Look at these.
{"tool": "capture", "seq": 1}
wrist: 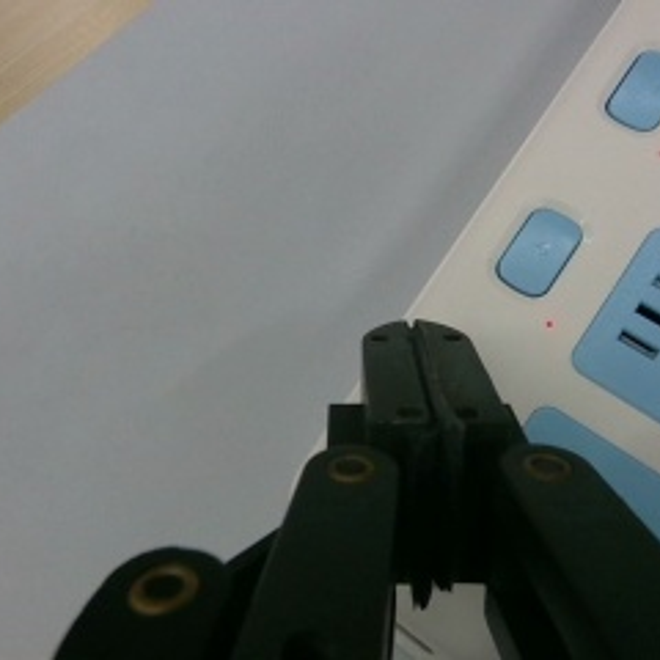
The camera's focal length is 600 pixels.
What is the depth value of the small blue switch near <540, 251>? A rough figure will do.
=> 12 centimetres.
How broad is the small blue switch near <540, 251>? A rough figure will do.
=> It's about 1 centimetre across.
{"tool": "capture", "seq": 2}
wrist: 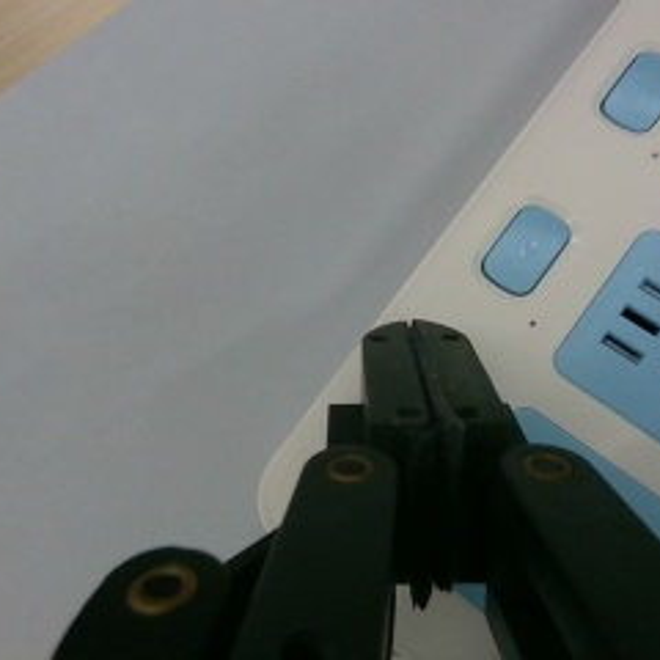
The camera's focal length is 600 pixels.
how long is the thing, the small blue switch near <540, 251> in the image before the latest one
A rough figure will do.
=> Around 2 centimetres long.
